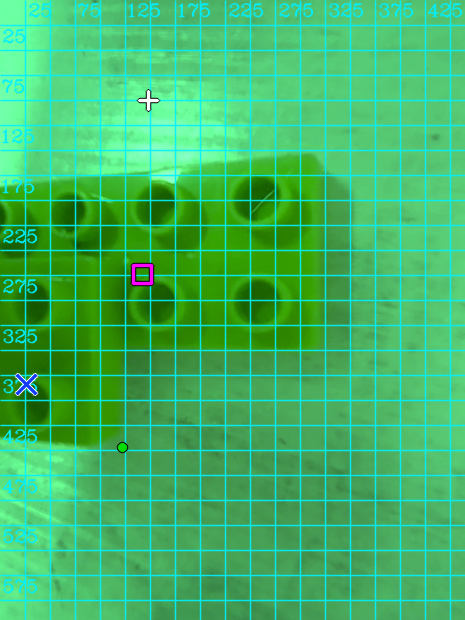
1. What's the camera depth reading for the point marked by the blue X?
8.6 cm.
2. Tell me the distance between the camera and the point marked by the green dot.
10.6 cm.
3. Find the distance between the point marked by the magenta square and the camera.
9.2 cm.
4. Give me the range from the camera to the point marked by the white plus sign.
10.2 cm.
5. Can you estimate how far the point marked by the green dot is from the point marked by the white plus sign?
7.1 cm.
